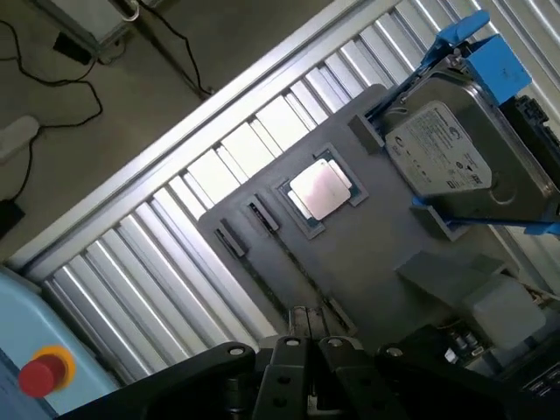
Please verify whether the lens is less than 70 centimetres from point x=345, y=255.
yes
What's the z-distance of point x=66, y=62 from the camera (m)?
1.175 metres
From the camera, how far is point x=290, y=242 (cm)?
30.6 centimetres
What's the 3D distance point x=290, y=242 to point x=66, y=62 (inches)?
50.0 inches
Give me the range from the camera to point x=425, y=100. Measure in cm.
19.3 centimetres
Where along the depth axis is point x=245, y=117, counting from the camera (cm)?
31.4 centimetres
